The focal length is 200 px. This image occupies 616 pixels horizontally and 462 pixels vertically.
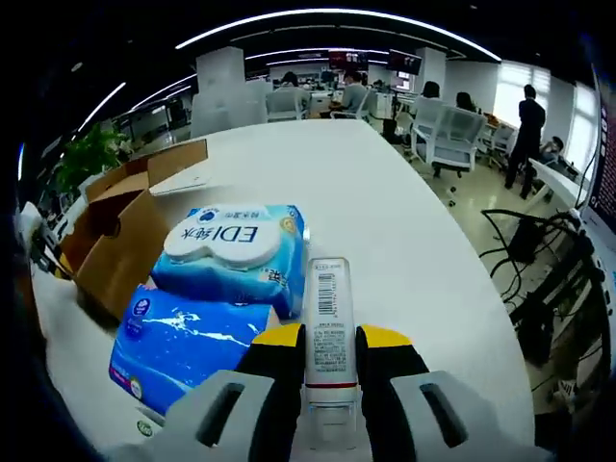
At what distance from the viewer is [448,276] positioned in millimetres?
193

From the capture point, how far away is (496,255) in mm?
1203

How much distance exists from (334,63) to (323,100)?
770 mm

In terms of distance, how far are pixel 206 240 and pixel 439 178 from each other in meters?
2.499

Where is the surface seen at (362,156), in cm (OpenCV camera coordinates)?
(9.3, -18.4, 44.2)

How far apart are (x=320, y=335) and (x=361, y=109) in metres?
2.507

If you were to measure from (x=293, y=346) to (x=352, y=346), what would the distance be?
1.29 inches

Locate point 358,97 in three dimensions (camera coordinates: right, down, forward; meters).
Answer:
(0.439, -1.671, 2.026)

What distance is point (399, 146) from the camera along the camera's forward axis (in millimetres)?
2918

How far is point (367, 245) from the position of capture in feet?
0.762

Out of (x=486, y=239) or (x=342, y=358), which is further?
(x=486, y=239)

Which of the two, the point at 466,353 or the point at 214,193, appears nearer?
the point at 466,353

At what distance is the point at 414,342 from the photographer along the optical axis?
0.145m

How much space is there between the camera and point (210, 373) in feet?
0.258

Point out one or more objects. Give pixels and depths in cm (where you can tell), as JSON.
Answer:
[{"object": "white table", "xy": [404, 231], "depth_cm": 24.9}, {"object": "plant", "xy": [87, 154]}, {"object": "open box", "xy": [120, 226]}, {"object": "white lid", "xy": [236, 252], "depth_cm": 13.7}]

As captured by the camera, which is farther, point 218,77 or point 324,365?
point 218,77

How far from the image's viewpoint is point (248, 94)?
0.797m

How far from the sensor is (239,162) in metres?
0.449
